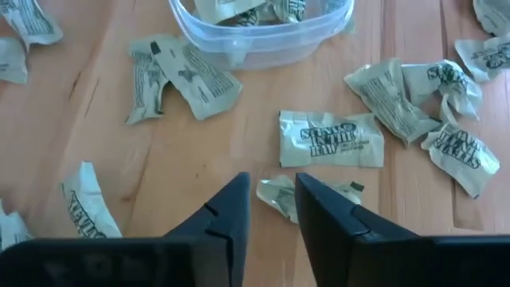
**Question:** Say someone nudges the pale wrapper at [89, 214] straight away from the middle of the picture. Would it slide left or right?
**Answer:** left

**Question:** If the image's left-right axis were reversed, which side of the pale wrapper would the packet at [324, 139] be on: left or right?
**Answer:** left

